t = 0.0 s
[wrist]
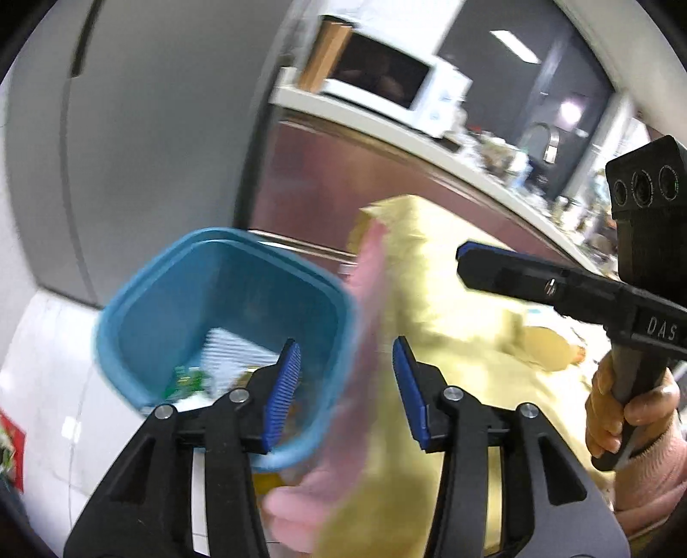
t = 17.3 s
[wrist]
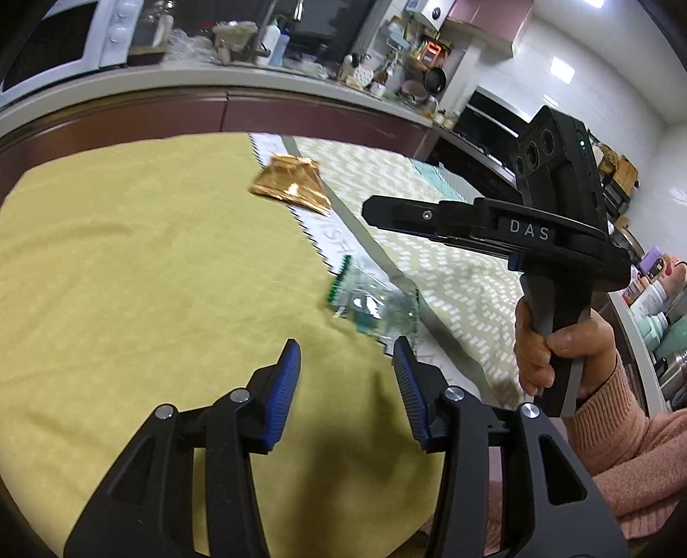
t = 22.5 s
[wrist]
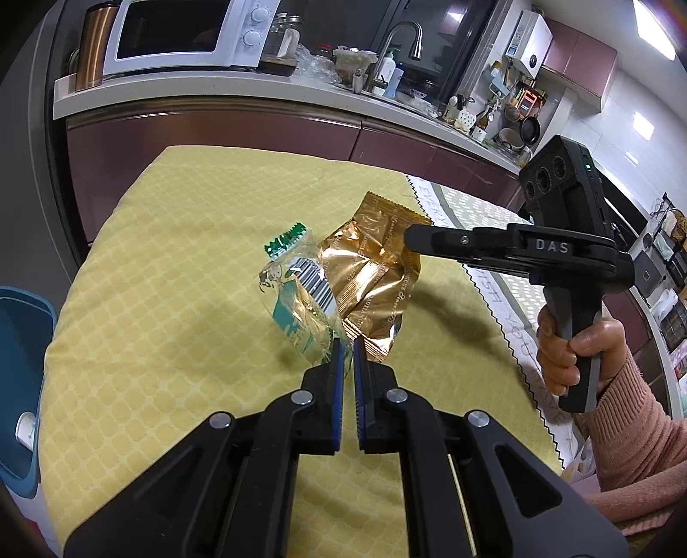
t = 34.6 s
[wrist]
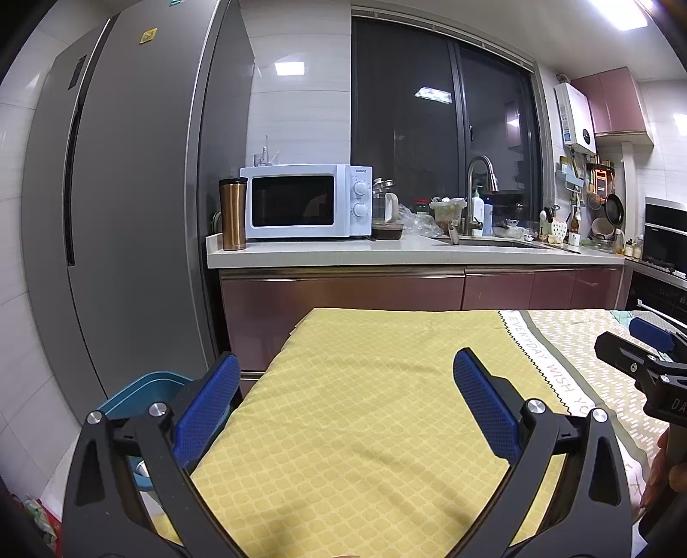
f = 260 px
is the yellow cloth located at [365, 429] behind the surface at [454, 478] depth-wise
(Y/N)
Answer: Y
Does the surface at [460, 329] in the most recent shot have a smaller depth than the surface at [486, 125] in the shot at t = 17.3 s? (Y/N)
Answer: Y
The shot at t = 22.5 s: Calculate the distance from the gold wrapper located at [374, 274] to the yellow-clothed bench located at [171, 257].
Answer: 0.138m
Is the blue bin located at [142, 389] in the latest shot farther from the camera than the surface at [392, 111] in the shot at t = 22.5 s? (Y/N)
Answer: N
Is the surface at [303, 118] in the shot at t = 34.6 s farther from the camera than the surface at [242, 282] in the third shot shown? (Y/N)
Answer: Y
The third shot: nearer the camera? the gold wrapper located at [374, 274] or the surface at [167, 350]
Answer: The surface at [167, 350]
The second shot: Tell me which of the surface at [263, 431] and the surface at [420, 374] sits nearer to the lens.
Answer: The surface at [263, 431]
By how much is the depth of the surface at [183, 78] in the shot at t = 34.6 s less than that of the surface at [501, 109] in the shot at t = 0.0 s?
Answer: 0.610m
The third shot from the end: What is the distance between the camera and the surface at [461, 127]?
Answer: 1.723m
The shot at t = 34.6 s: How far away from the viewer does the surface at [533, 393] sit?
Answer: 0.235m
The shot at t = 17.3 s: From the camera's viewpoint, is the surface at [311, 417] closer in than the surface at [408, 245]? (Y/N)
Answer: Y
